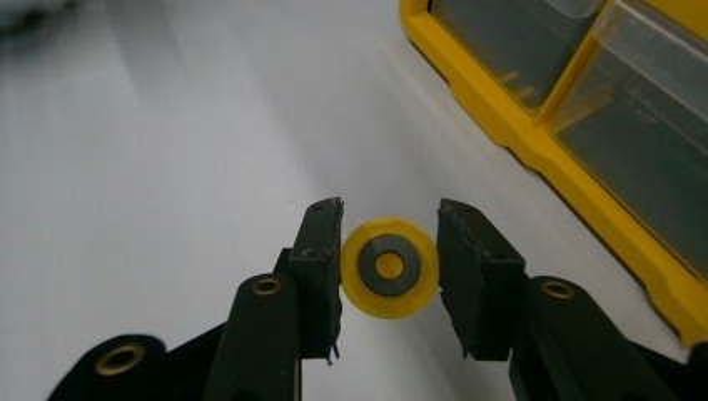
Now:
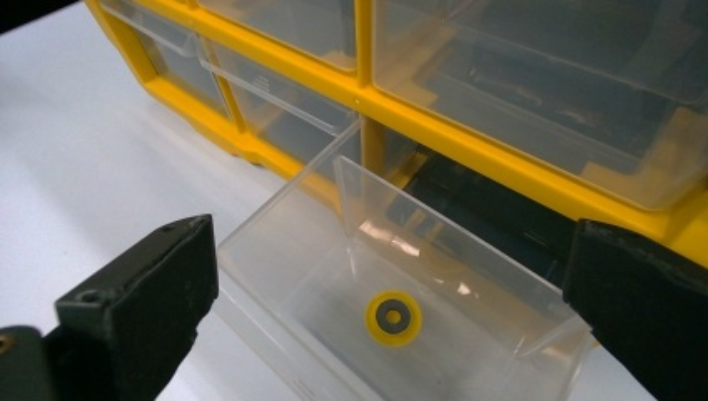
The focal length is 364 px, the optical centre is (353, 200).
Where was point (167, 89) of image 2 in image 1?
[436, 31]
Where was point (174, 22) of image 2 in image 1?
out of view
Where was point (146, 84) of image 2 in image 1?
[410, 17]
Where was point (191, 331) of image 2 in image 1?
on the gripper
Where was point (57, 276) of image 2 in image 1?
[282, 226]
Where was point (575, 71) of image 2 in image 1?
out of view
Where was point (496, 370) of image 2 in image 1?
out of view
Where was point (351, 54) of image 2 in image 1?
out of view
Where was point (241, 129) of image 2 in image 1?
[539, 121]
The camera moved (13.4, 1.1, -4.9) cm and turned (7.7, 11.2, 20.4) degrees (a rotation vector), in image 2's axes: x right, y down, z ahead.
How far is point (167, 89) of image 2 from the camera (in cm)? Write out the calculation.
Same point in image 1: (436, 31)
Lens distortion: small
Corrected for the turn = (436, 31) rotated by (-7.7, -11.2, -20.4) degrees = (311, 83)
Disparity in x = 311 - 167 = 144 px
Pixels from centre = 311 - 353 = -42 px
Depth = (focal length × move right - pixels from centre × move ahead) / disparity = (364 × 13.4 - (-42) × (-4.9)) / 144 = (4877.6 - 205.8) / 144 = 4671.8 / 144 = 32.4 cm
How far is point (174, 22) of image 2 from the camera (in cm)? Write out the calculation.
Same point in image 1: out of view, so can't triangulate
Depth ≈ 22.2 cm
